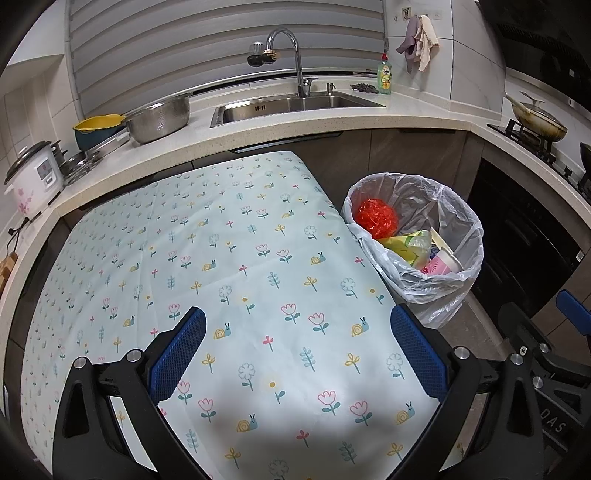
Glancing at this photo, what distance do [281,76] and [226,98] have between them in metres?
0.29

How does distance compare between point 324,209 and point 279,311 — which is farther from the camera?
point 324,209

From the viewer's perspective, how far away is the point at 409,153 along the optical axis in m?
0.67

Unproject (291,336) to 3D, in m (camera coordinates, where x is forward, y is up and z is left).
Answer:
(0.203, -0.092, 0.005)

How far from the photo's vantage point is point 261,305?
0.755ft

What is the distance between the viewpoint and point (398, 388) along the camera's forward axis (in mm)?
153

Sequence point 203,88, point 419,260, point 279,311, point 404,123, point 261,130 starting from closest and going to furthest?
1. point 279,311
2. point 419,260
3. point 261,130
4. point 404,123
5. point 203,88

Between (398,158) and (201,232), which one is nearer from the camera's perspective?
(201,232)

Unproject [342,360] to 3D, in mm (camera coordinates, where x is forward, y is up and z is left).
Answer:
(180, -108, -42)

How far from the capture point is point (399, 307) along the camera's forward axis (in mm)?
102

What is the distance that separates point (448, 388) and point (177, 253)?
0.34m

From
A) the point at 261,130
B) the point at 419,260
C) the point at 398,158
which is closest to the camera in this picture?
the point at 419,260

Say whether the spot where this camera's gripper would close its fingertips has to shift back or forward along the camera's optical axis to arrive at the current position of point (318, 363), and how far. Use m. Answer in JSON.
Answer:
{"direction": "forward", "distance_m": 0.051}

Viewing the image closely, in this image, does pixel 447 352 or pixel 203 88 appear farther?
pixel 203 88

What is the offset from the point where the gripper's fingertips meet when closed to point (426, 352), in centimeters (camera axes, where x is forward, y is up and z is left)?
(-6.1, -0.9, -5.1)

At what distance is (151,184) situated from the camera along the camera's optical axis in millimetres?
494

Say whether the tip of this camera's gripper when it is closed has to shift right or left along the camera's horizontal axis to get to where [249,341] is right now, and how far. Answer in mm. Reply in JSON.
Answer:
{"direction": "left", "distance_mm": 45}

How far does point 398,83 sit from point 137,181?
1286mm

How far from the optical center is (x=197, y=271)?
271 mm

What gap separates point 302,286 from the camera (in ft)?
0.80

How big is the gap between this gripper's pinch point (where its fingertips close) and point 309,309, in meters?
0.10

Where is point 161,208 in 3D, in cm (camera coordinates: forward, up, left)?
(39.6, 6.3, 27.0)

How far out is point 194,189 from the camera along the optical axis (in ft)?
1.41

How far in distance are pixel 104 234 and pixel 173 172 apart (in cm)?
23.6

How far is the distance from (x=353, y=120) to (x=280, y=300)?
1.696 ft

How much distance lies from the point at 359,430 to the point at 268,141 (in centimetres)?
57.4

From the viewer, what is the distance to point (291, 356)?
0.19 meters
